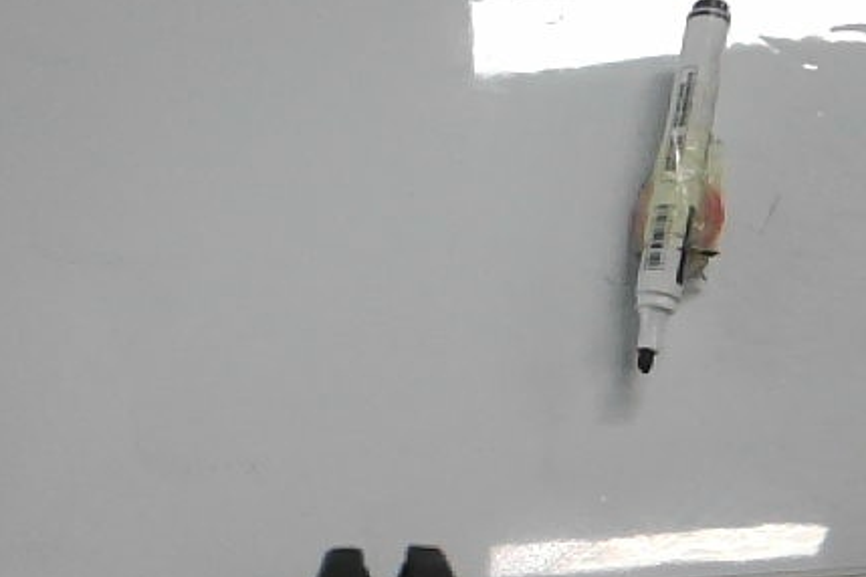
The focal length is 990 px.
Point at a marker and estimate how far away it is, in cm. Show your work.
Pixel: (679, 206)
Endpoints: (646, 183), (715, 188)
Span in the image = √((715 − 646)² + (188 − 183)²) = 69 px
Actual span ≈ 2.3 cm
Depth = focal length × actual span ÷ span in the image = 990 × 2.3 ÷ 69 = 33.0 cm
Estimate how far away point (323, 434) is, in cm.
33.8
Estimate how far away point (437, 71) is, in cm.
37.7
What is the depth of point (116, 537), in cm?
33.1
